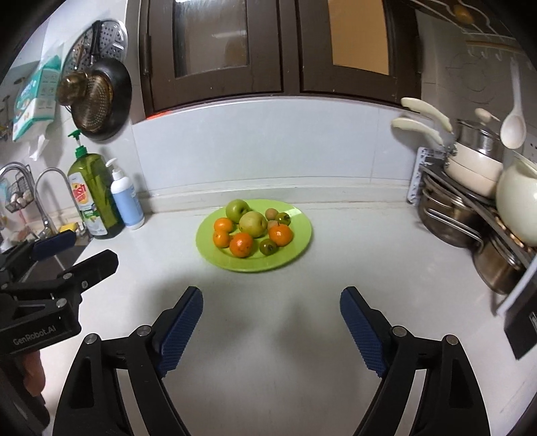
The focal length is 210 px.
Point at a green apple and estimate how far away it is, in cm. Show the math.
Position in the image: (252, 223)
Opposite edges: (241, 217), (265, 230)
Span in the image = √((265 - 241)² + (230 - 217)²) = 27 px
Actual span ≈ 5.1 cm
Distance from the camera = focal length · actual span / span in the image = 210 · 5.1 / 27 = 39.7 cm
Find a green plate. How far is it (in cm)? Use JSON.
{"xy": [258, 262], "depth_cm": 33.1}
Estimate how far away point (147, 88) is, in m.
0.376
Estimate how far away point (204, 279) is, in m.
0.322
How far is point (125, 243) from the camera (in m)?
0.407
